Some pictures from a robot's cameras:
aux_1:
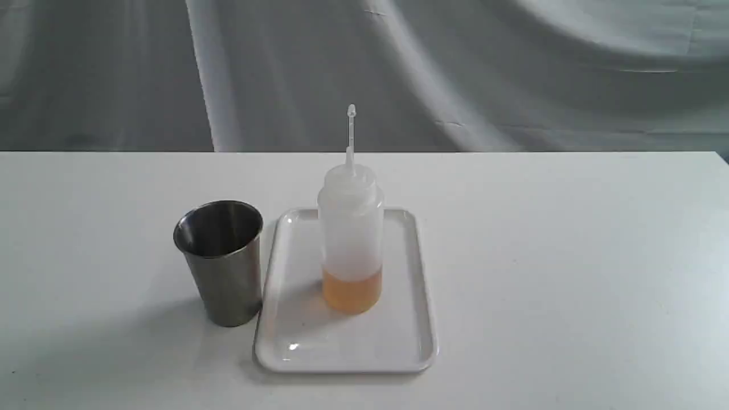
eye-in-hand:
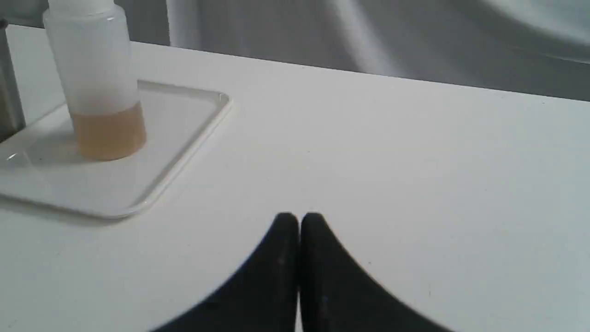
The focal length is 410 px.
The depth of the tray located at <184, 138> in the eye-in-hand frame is four hundred eighty-eight millimetres.
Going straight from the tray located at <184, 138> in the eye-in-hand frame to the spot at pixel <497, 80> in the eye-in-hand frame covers nine hundred twenty-seven millimetres.
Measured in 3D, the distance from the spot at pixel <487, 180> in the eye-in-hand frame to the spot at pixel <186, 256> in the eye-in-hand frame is three hundred thirty-nine millimetres.
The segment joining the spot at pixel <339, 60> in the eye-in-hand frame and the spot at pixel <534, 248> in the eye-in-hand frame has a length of seven hundred ninety-six millimetres.
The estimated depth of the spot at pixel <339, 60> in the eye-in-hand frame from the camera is one thousand ninety-eight millimetres.
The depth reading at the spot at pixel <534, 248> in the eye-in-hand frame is three hundred eighty-six millimetres.
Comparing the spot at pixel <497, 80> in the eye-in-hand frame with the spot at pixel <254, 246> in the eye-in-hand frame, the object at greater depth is the spot at pixel <497, 80> in the eye-in-hand frame.
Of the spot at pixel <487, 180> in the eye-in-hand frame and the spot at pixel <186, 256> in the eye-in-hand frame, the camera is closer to the spot at pixel <186, 256> in the eye-in-hand frame.
